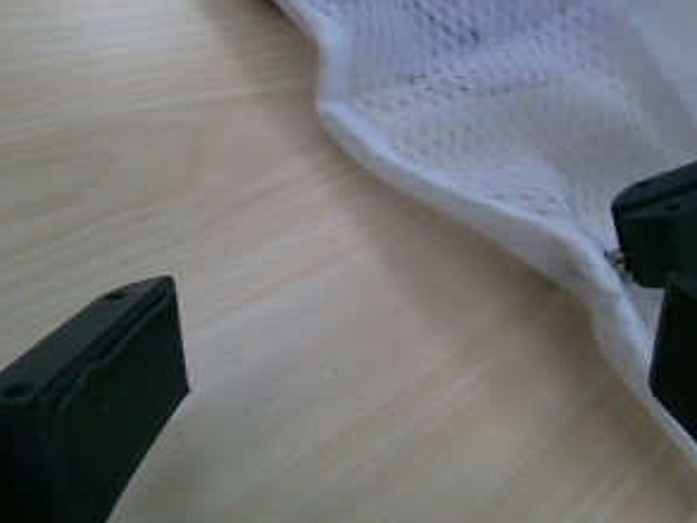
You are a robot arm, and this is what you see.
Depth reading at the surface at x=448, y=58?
21.2 cm
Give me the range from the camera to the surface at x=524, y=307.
18.3 cm
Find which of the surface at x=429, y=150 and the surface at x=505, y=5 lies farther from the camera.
The surface at x=505, y=5
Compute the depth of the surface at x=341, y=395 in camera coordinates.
14.8 cm
